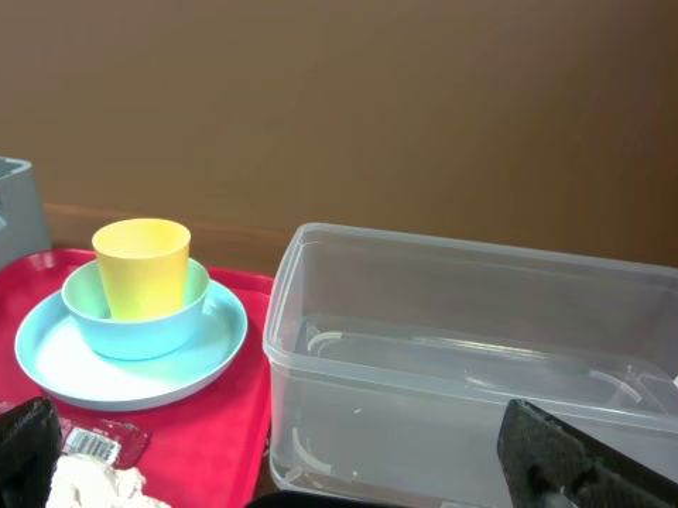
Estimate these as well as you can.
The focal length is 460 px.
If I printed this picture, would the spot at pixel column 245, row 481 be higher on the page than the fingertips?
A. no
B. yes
A.
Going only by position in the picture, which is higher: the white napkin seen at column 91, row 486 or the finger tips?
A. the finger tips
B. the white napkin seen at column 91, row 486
A.
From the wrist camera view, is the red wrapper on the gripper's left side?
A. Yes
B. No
A.
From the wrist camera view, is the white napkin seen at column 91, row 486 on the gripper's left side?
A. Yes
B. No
A.
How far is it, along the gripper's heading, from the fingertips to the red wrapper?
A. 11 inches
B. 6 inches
B.
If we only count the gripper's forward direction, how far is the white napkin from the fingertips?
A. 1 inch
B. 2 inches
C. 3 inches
C.
